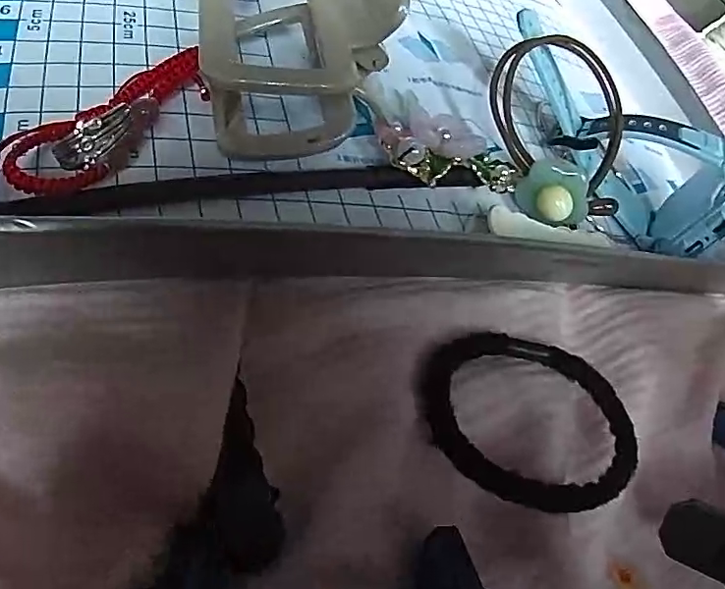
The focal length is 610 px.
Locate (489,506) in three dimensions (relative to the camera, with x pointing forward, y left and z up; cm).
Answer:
(12.2, -2.8, -4.5)

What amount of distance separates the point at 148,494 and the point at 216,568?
1.8cm

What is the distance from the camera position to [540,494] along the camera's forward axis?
122 millimetres

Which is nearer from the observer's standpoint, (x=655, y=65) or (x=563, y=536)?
(x=563, y=536)

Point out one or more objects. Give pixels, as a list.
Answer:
- black hair tie (529, 425)

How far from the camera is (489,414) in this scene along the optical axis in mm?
138

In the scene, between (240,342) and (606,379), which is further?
(606,379)

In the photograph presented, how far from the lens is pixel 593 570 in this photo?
0.124 meters

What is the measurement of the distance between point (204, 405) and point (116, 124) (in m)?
0.072

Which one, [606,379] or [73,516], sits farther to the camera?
[606,379]

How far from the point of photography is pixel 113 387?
0.106 metres

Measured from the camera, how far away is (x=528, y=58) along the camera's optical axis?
257 millimetres

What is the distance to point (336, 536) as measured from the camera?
0.355ft

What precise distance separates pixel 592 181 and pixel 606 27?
187 millimetres

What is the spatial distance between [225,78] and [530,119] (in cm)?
14.1

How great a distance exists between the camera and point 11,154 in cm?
11.1

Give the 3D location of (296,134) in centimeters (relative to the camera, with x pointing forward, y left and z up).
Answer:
(14.7, 1.6, 4.0)

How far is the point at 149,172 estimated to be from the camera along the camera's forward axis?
0.447ft
